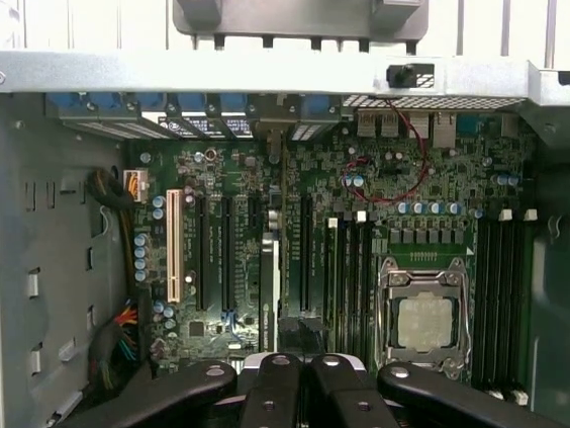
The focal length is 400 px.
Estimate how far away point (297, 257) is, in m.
0.315
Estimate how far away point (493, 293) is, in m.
0.320
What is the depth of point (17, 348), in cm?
18.1
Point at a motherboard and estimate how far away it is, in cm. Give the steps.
Pixel: (343, 235)
Endpoints: (135, 235), (482, 247)
Span in the image = sqrt((482 - 135)**2 + (247 - 235)**2) = 347 px
Real span ~ 27.5 cm
Distance = focal length * real span / span in the image = 400 * 27.5 / 347 = 31.7 cm
